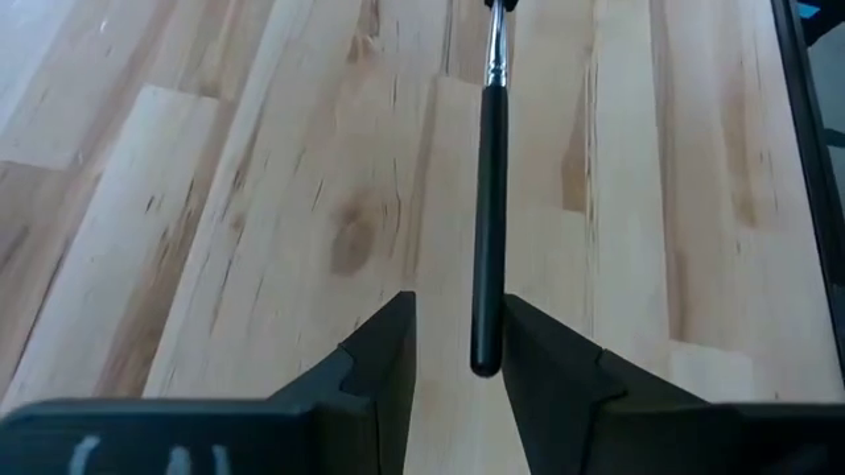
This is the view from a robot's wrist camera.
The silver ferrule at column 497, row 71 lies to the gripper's right.
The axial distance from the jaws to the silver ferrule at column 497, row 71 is 41 mm.
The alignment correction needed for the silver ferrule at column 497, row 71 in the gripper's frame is 11 mm right and 59 mm up.
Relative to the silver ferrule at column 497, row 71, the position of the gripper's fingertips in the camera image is lower.
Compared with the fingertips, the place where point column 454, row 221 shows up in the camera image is higher.
